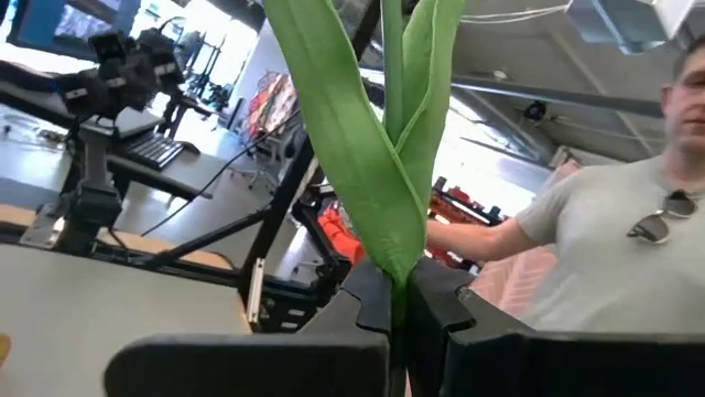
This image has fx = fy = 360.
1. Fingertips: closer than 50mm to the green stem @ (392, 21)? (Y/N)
N
